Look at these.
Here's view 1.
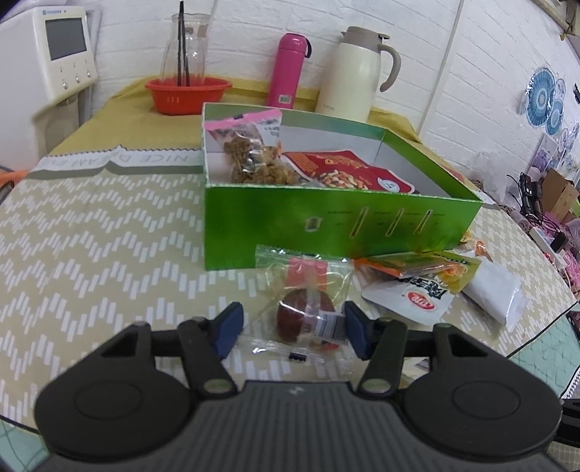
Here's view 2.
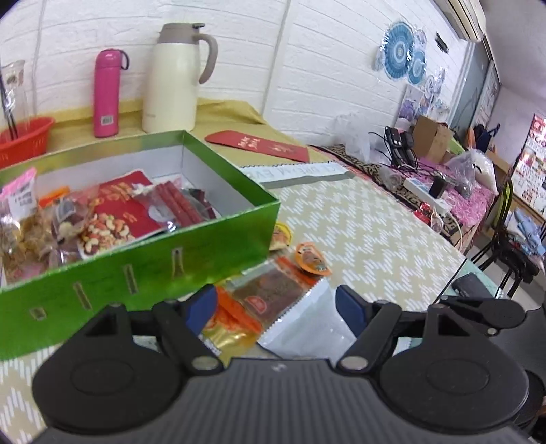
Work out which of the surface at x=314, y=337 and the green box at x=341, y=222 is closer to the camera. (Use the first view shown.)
It looks like the surface at x=314, y=337 is nearer.
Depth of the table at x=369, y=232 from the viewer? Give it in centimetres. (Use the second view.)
That's 34.0 cm.
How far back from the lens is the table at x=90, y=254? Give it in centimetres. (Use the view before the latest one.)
Approximately 16.4 cm.
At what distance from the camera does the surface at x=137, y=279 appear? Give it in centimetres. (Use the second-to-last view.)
Looks like 16.2 cm.
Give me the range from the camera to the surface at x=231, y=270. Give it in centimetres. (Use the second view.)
21.8 cm or so.
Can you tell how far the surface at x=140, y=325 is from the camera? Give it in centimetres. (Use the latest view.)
Somewhere near 7.9 cm.
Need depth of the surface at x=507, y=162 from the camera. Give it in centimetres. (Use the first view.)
Somewhere near 94.1 cm.
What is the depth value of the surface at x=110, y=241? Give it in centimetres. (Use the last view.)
About 17.6 cm.
